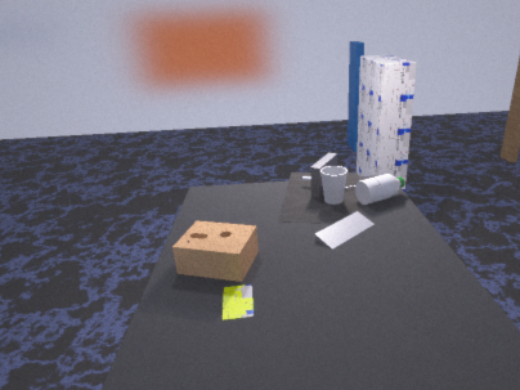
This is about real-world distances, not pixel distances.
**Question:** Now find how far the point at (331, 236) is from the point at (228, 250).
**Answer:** 255 mm

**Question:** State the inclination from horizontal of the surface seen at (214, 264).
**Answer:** 90 deg

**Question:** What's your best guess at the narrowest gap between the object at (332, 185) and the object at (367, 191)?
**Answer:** 29 mm

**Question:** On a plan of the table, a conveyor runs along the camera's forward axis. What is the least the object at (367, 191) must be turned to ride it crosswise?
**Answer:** 24 deg

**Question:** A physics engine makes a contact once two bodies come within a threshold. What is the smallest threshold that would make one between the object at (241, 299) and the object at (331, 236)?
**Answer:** 202 mm

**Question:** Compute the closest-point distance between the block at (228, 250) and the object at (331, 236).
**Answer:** 134 mm

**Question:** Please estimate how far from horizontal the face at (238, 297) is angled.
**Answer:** 0 deg

